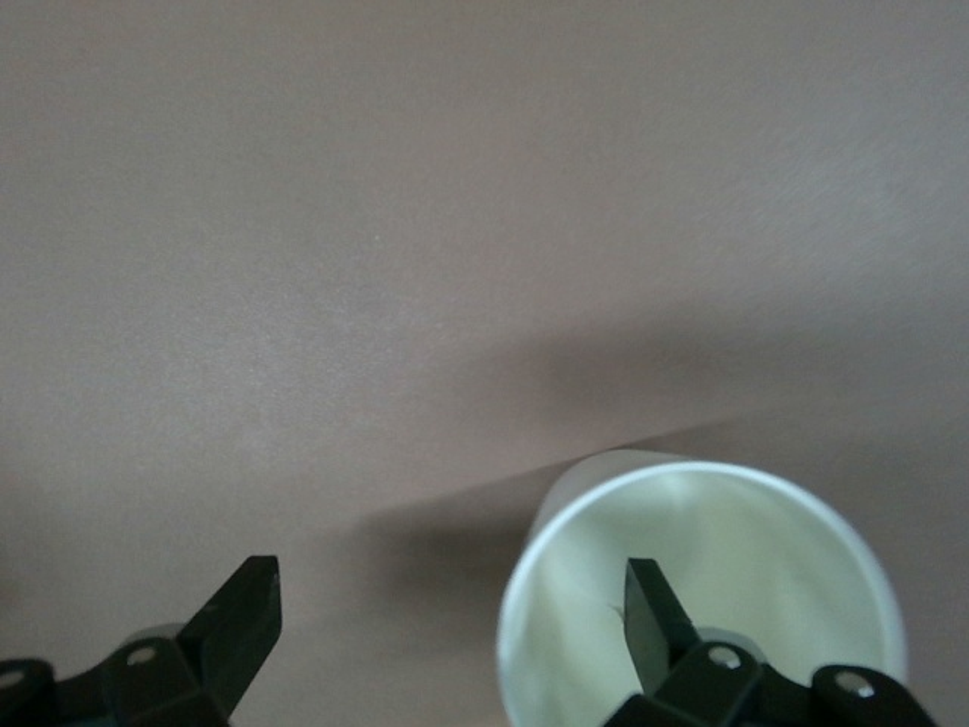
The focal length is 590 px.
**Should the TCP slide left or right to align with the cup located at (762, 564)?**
right

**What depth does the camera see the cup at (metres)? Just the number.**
0.18

